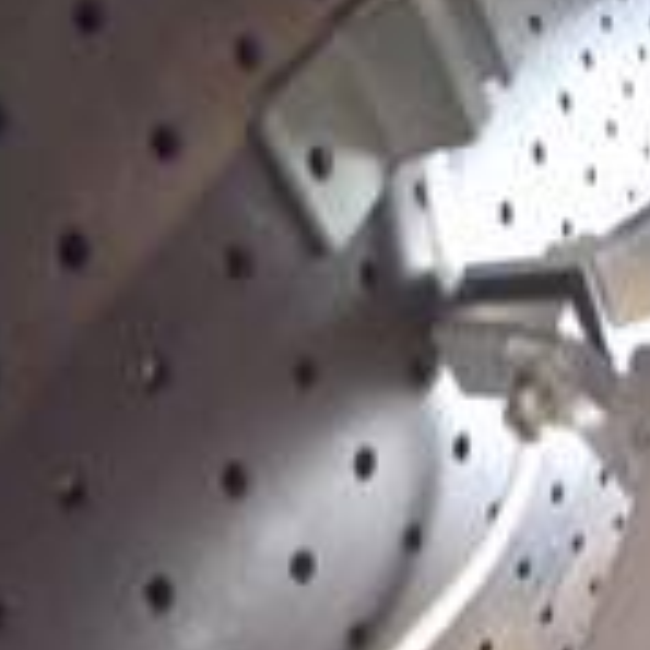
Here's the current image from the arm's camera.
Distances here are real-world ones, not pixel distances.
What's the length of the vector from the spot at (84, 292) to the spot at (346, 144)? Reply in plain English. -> The distance separating the spot at (84, 292) and the spot at (346, 144) is roughly 6.3 cm.
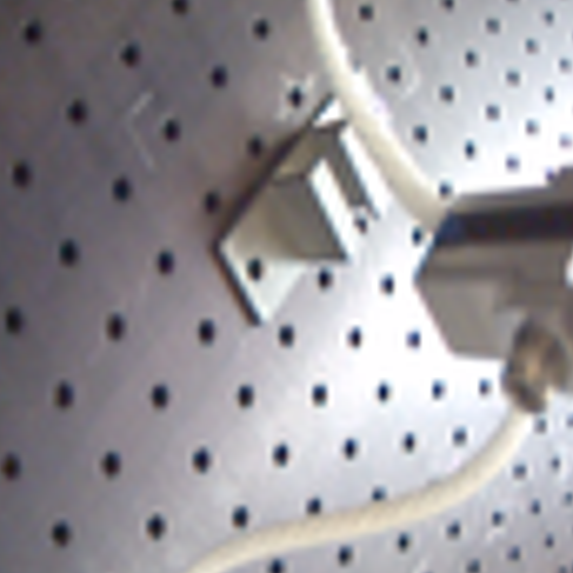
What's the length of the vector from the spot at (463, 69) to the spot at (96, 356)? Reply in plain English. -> The distance separating the spot at (463, 69) and the spot at (96, 356) is roughly 20.4 cm.
